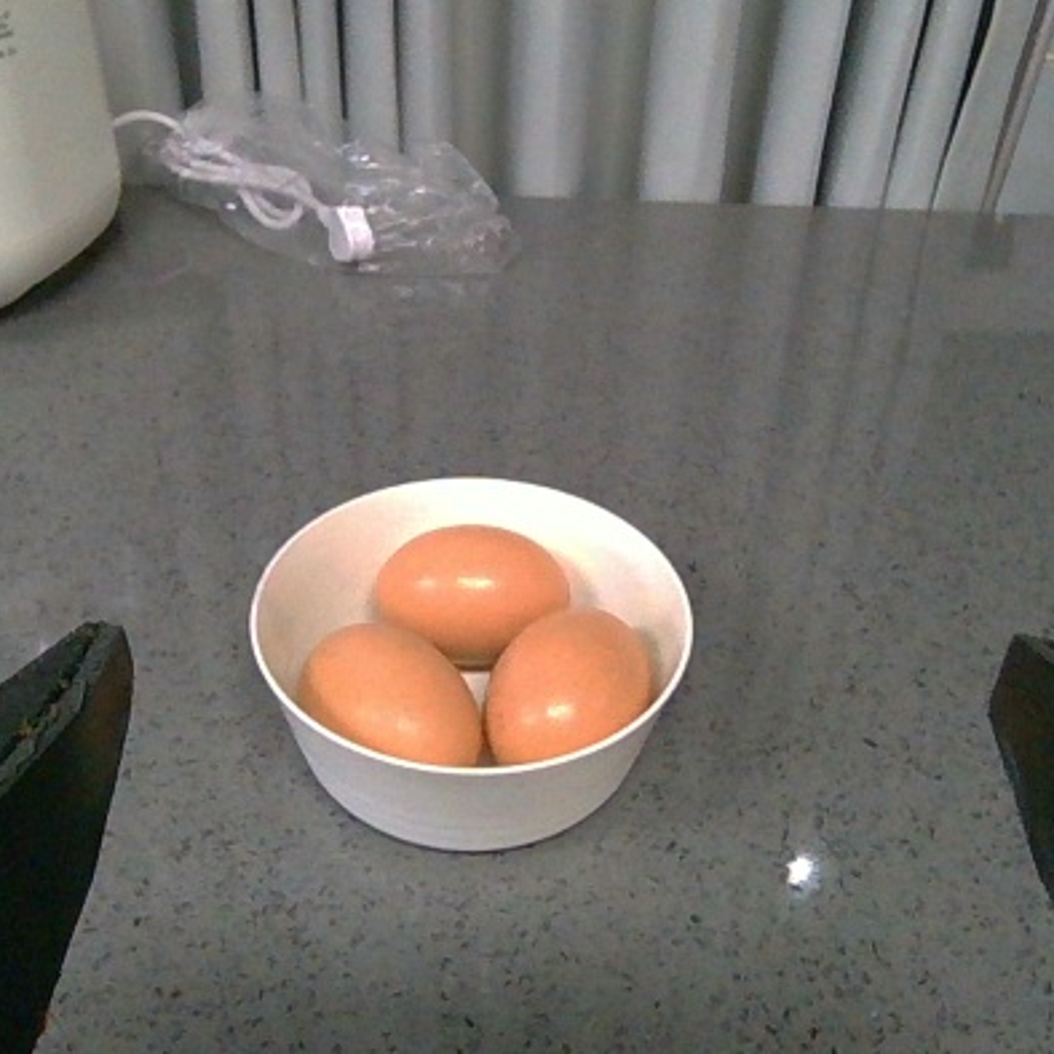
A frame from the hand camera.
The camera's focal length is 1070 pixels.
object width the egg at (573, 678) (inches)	1.7
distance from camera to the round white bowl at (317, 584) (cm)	31.7
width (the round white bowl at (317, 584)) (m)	0.114
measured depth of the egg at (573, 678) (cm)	26.6
